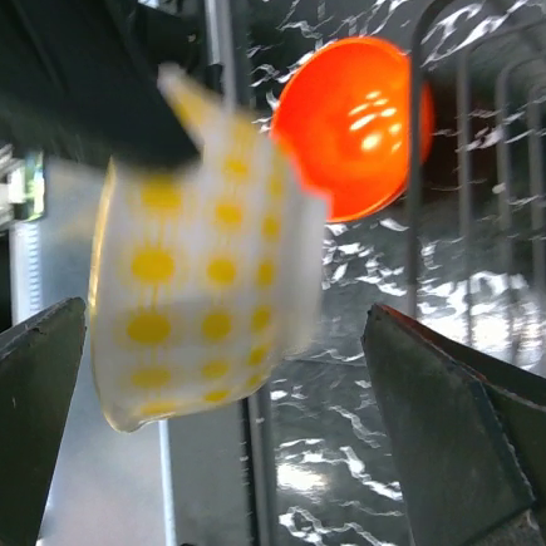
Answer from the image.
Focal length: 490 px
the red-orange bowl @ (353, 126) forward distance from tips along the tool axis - 7.8 inches
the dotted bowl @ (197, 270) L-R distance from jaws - 0.2 inches to the left
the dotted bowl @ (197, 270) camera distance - 4.6 inches
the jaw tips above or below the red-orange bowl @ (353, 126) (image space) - below
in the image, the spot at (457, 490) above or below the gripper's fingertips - below
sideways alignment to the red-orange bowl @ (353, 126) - 3.5 inches to the right
